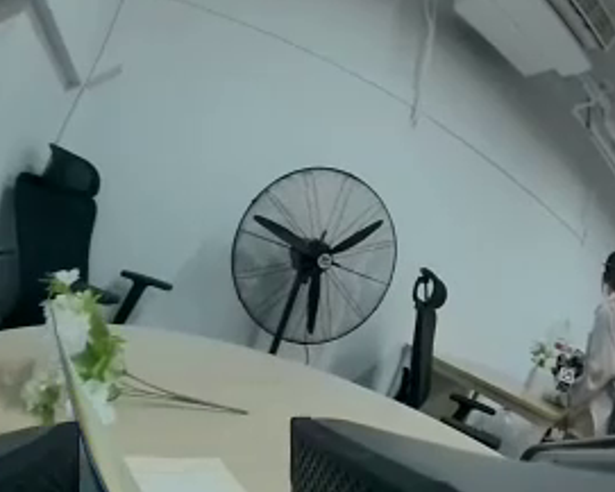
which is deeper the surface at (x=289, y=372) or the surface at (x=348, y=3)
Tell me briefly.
The surface at (x=348, y=3), by depth.

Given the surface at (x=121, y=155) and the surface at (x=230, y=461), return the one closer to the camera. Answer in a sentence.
The surface at (x=230, y=461) is the nearer one.

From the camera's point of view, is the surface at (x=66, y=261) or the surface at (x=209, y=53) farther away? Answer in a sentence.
That would be the surface at (x=209, y=53).

